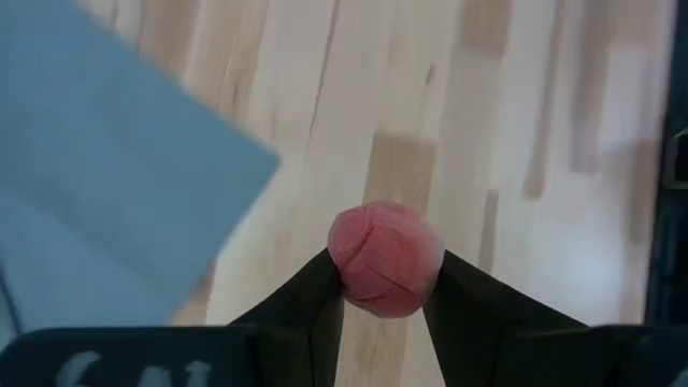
<question>If I'm looking through this camera, how far away is the spot at pixel [359, 232] in inches? No need to be exact.</question>
<answer>About 3 inches.</answer>
<question>Is the gap between the camera and the spot at pixel [655, 220] smaller than 20 inches? (Y/N)</question>
<answer>Y</answer>
<question>At what distance from the camera does the spot at pixel [89, 125] appear in inches? No need to be exact.</question>
<answer>It's 8 inches away.</answer>
<question>What depth would a depth sensor at the camera report for the spot at pixel [199, 210] in inches? No need to be exact.</question>
<answer>The spot at pixel [199, 210] sits about 9 inches away.</answer>
<question>Tell me how far into the scene the spot at pixel [286, 74] sits, measured from the camera. (in inches) No need to be exact.</question>
<answer>Roughly 9 inches from the viewpoint.</answer>
